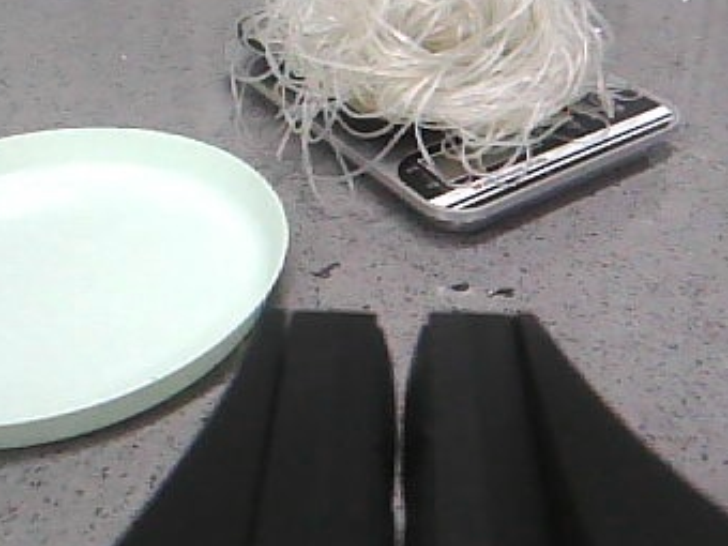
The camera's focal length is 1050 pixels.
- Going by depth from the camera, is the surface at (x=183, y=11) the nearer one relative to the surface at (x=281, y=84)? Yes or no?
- No.
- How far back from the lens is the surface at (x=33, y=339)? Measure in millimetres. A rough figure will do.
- 386mm.
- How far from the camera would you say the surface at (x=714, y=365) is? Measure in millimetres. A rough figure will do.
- 372mm.
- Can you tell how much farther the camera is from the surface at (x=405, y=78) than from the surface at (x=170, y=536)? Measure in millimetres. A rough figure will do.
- 356mm.
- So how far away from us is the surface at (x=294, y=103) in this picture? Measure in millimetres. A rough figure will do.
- 496mm.
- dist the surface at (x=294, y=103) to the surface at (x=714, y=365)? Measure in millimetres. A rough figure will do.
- 229mm.
